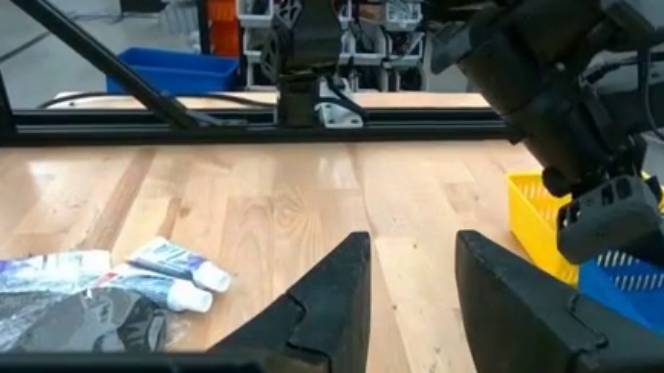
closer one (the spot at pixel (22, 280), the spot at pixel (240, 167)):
the spot at pixel (22, 280)
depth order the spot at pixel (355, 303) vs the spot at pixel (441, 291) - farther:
the spot at pixel (441, 291)
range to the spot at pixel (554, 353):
2.4 inches
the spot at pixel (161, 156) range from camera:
23.7 inches
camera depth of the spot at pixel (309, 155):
24.3 inches
